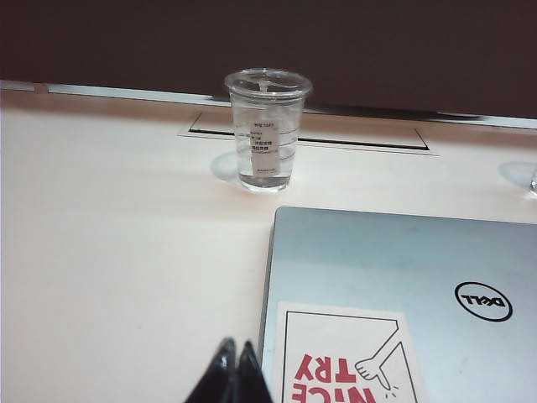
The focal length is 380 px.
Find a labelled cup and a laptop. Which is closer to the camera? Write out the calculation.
Labelled cup: pixel (267, 129), depth ≈ 40.5 cm
Laptop: pixel (403, 269), depth ≈ 31.7 cm
Compare the depths: 31.7 < 40.5
Closer to the camera: laptop
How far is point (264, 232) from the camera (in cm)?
38.5
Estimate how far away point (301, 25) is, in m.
0.62
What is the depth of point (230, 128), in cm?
62.2
